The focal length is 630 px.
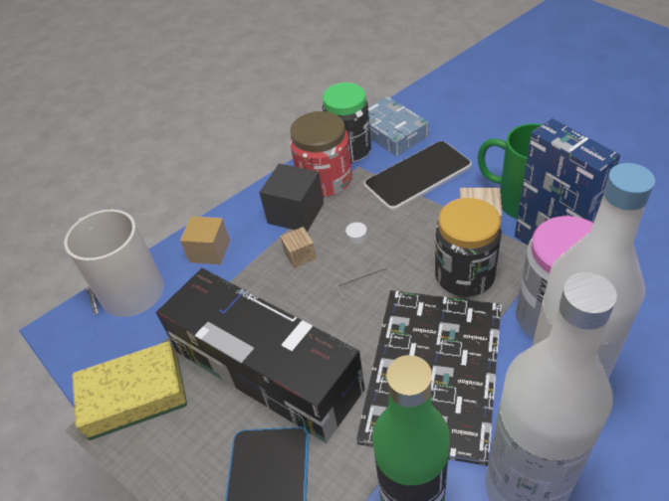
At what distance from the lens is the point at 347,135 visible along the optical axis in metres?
0.837

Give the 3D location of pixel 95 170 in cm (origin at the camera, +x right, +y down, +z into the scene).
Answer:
(-73.8, -24.8, 199.9)

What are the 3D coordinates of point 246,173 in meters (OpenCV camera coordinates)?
(-0.264, -0.233, 1.919)

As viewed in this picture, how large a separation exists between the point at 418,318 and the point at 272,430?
0.662 ft

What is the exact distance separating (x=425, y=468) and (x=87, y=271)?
1.450 feet

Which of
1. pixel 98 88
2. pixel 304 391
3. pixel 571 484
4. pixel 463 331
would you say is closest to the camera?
pixel 571 484

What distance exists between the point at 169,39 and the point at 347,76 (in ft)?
2.528

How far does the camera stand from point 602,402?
16.41 inches

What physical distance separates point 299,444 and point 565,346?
1.086 ft

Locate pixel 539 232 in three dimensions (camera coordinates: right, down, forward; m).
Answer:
(0.206, -0.019, 0.620)

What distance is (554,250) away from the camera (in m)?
0.603

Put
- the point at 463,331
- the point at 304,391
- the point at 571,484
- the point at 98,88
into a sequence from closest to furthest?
the point at 571,484 → the point at 304,391 → the point at 463,331 → the point at 98,88

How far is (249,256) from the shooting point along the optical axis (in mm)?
814

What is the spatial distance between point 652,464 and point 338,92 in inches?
23.10

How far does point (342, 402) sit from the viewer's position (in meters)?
0.625

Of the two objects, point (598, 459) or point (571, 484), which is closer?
point (571, 484)

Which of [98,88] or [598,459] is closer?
[598,459]

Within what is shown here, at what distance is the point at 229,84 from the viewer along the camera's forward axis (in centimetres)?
224.5

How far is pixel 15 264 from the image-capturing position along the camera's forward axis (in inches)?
69.34

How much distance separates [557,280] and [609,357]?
0.300ft

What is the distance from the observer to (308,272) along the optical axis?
78.4 centimetres

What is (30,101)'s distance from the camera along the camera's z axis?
7.509 feet

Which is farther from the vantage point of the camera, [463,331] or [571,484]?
[463,331]
